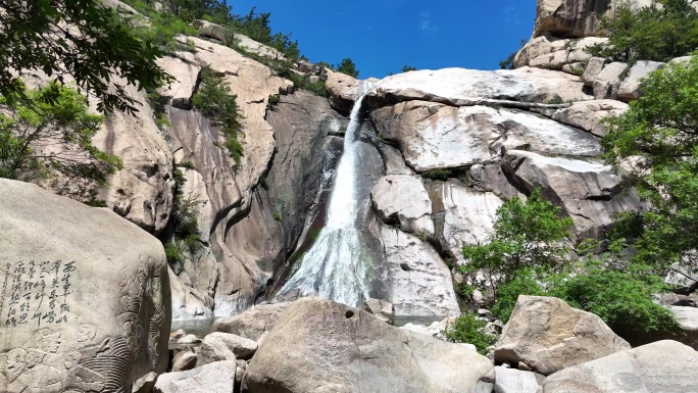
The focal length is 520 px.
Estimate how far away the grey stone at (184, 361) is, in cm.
667.8
